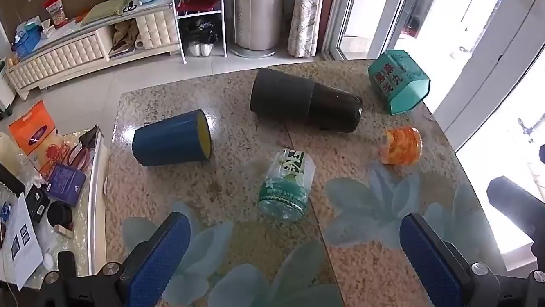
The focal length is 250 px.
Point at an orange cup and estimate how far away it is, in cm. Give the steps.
Position in the image: (400, 146)
Edge pixels: (400, 126), (400, 166)
Apparent size = 166 - 126 = 40 px
Physical size ≈ 6.3 cm
Distance = focal length · physical size / apparent size = 250 · 6.3 / 40 = 39.4 cm
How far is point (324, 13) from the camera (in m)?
1.519
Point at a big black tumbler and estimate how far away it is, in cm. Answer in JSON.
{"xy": [306, 100], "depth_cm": 37.9}
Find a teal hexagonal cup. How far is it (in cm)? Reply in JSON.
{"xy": [398, 82], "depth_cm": 41.6}
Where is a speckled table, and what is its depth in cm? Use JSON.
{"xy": [230, 280], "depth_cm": 28.1}
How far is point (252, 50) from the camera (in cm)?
165.9
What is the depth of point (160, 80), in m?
1.462
